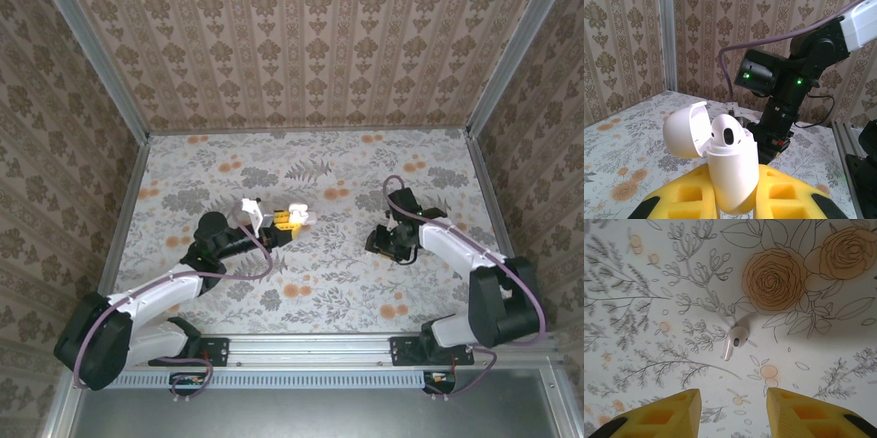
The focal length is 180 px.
If I'm the end effector, what's the offset to the loose earbud @ (735, 340) from my fingertips? (Unit: cm) Tell me briefly.
=> Approximately 0.1 centimetres right, 1.2 centimetres up and 3.9 centimetres forward.
